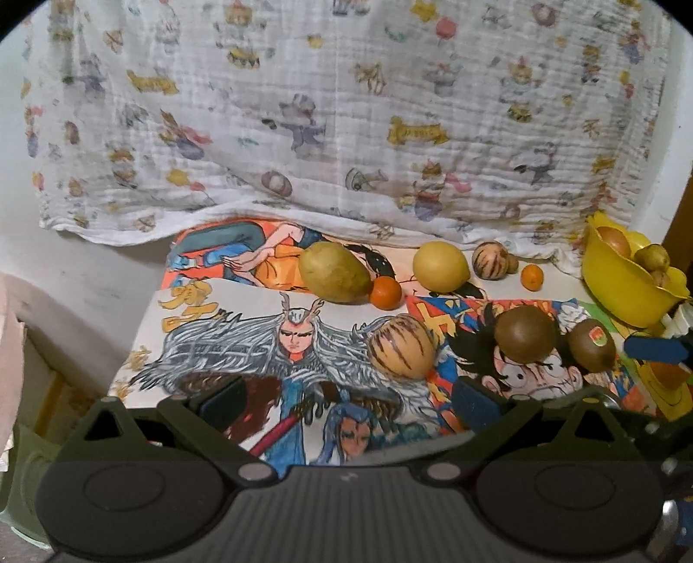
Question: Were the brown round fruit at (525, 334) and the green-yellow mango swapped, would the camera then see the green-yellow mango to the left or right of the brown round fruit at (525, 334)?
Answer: right

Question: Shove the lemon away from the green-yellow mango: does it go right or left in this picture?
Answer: right

